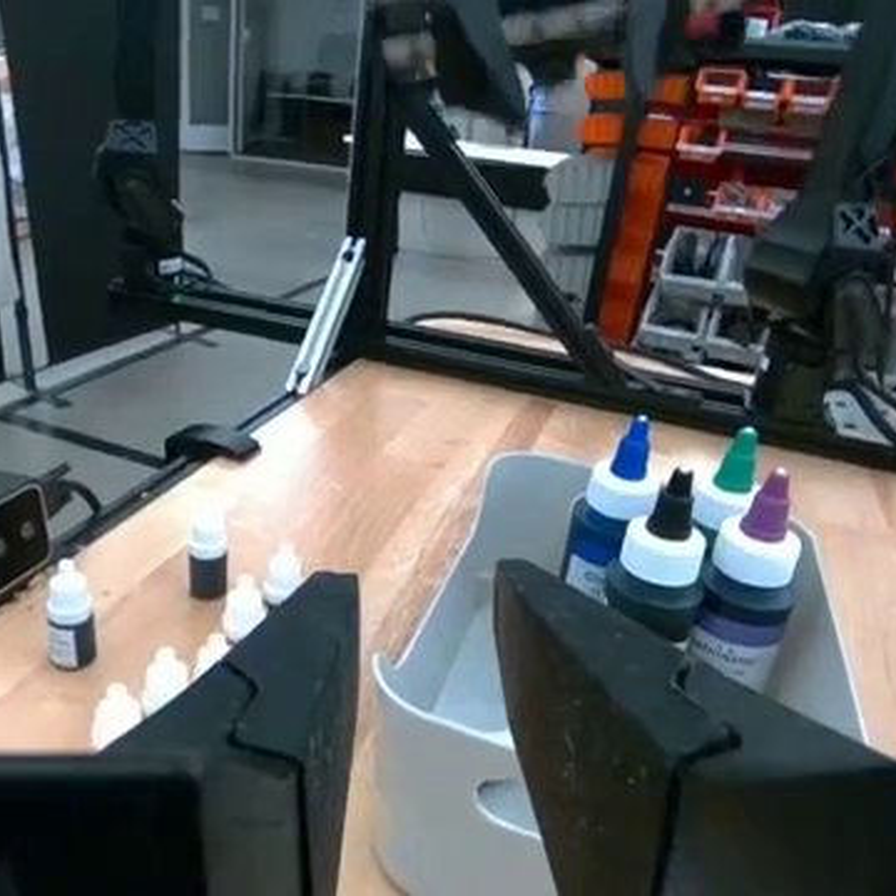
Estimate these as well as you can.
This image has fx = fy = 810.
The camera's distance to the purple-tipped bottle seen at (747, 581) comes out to 28 centimetres.
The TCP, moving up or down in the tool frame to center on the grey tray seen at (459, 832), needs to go 12 centimetres down.
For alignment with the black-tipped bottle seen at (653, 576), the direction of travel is right.
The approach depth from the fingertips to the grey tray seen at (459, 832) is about 8 centimetres.
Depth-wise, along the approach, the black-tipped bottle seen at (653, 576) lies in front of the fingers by 15 centimetres.
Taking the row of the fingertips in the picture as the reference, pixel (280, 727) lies below it.
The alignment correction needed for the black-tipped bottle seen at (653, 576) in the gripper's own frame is 10 centimetres right and 9 centimetres down.
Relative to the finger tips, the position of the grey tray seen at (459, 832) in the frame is lower.
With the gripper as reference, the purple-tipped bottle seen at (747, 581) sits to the right.
